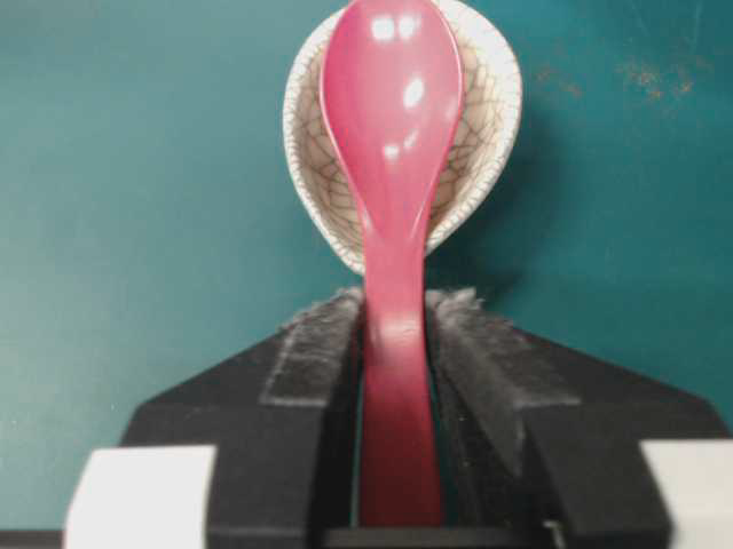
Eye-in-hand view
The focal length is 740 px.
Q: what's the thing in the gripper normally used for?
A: scooping up food or soup
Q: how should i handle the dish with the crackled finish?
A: gently, it could chip
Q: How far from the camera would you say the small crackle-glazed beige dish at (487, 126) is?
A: 180 mm
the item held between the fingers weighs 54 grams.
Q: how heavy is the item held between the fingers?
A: it weighs 54 grams.
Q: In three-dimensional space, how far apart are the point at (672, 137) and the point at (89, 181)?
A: 169 mm
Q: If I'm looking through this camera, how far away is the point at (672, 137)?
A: 217 mm
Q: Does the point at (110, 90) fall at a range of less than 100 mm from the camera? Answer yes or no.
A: no
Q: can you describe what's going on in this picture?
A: a gripper with dark fingers is holding a shiny pink spoon by its handle. the spoon is over a beige dish with a crackled glaze, and the surface underneath is teal.
